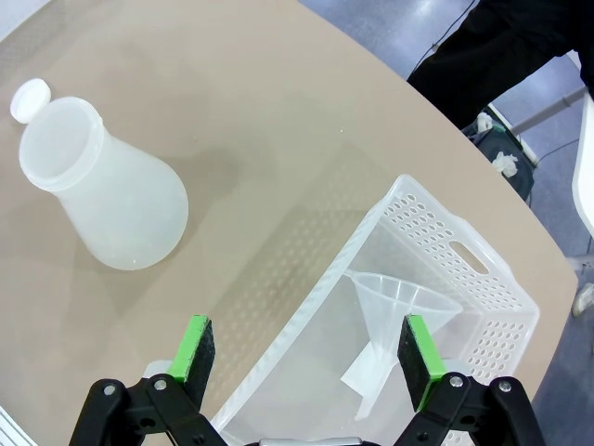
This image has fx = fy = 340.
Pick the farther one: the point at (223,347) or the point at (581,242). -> the point at (581,242)
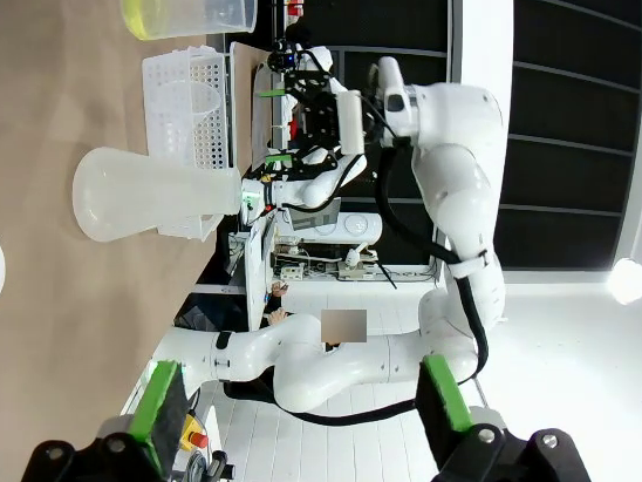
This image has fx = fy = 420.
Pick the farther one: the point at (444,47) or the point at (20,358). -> the point at (444,47)
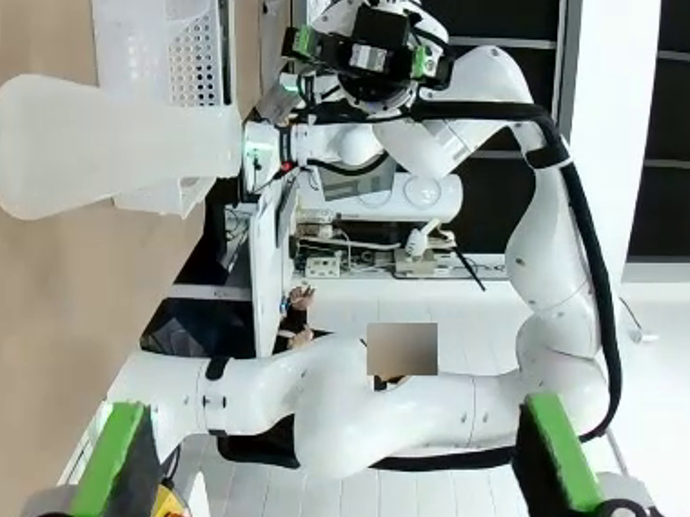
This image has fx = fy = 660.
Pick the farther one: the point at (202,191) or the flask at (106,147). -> the point at (202,191)
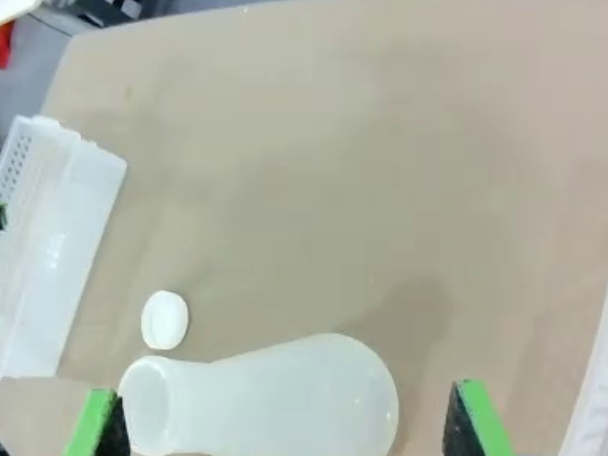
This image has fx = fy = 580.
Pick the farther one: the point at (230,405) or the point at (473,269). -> the point at (473,269)
